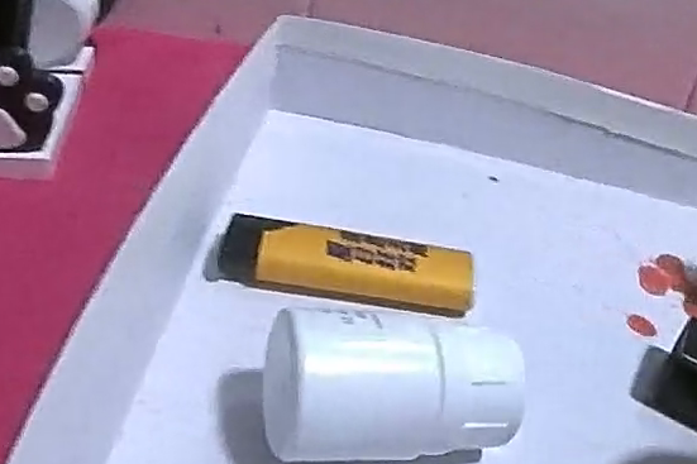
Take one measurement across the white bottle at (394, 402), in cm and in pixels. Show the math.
Real size ≈ 3.4 cm
Endpoints: (394, 317), (394, 463)
Size in pixels = 463 - 317 = 146 px
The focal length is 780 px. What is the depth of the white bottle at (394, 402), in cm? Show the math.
Distance = focal length × real size / size in pixels = 780 × 3.4 / 146 = 18.2 cm
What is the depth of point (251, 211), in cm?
26.1
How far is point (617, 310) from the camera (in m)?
0.26
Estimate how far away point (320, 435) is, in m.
0.17
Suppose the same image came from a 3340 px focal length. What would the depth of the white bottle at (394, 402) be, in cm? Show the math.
Distance = focal length × real size / size in pixels = 3340 × 3.4 / 146 = 77.8 cm
